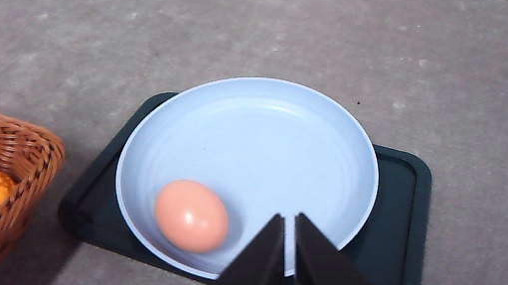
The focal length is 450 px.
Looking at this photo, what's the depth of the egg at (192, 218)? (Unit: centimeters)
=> 29.8 cm
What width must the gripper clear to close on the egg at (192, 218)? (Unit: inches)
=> 2.2 in
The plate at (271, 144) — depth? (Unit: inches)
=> 15.4 in
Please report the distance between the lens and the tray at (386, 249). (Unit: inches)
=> 13.1 in
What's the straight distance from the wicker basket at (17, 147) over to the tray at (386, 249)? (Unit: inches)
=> 10.9 in
